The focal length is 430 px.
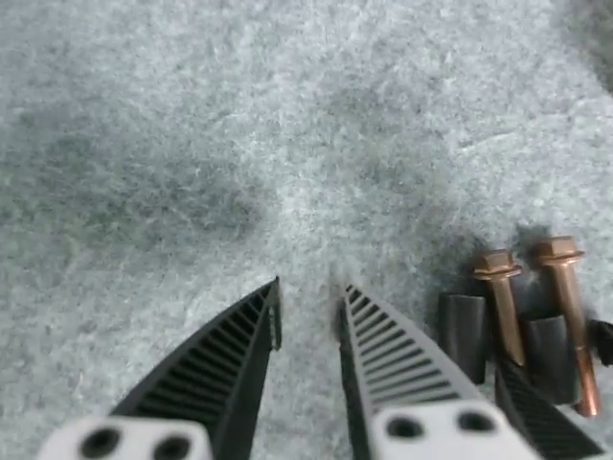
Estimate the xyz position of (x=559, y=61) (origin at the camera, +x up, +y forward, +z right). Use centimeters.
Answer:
(7.5, 19.4, 11.3)

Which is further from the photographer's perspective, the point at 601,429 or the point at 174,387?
the point at 601,429

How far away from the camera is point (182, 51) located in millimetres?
181

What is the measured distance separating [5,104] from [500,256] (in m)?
0.207

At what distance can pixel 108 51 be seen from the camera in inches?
7.09

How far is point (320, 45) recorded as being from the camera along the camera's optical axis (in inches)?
7.31

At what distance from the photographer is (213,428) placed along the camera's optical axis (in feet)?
0.263

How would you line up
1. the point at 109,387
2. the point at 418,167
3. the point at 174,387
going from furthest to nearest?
the point at 418,167
the point at 109,387
the point at 174,387

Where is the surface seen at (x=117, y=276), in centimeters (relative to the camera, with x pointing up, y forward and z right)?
(-1.8, 16.7, -7.3)

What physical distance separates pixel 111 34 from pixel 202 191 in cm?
7.8

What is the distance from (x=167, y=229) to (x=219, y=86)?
63mm

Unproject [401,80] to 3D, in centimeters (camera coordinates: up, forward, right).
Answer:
(6.4, 18.7, 4.1)

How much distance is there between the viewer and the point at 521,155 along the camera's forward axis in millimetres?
187

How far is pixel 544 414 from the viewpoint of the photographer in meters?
0.127

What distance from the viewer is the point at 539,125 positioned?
0.189 m

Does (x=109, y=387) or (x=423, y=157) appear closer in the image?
(x=109, y=387)

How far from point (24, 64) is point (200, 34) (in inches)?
2.88

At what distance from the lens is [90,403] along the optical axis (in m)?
0.161

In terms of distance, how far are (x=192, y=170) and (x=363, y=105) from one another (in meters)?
0.077

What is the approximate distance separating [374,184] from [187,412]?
0.123 meters

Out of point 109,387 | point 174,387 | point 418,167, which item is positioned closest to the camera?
point 174,387

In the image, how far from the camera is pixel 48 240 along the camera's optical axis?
169mm
